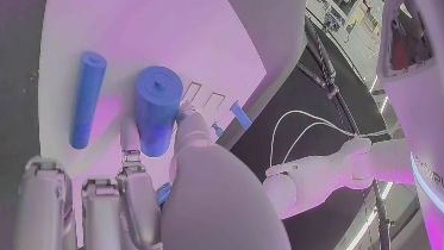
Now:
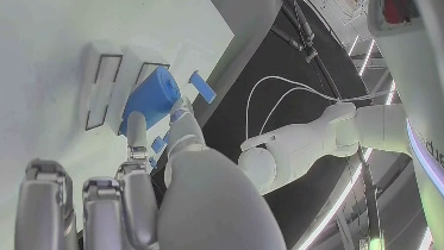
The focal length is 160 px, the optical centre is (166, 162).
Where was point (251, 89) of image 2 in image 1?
[277, 122]
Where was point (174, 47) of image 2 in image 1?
[226, 80]
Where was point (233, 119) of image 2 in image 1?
[257, 148]
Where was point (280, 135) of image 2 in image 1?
[301, 164]
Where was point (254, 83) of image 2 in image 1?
[279, 116]
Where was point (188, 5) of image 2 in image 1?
[241, 50]
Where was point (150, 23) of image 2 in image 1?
[217, 61]
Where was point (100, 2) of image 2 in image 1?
[195, 43]
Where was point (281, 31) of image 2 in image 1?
[306, 68]
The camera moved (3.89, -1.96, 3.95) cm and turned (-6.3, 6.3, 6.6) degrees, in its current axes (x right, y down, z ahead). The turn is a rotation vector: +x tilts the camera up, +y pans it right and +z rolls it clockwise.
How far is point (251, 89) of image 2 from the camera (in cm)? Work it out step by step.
Match in image 1: (277, 122)
Lens distortion: too large to triangulate
Depth by eye ~ 62.9 cm
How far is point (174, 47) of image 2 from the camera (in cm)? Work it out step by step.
Match in image 1: (226, 80)
Lens distortion: too large to triangulate
Depth by eye ~ 15.2 cm
